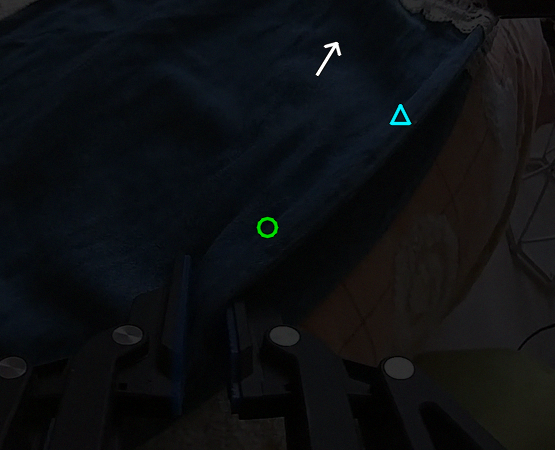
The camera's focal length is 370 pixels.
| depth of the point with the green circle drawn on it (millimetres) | 123 |
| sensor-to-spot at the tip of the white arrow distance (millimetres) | 174 |
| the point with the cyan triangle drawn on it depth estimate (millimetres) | 142 |
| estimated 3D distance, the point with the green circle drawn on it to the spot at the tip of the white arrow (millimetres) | 112 |
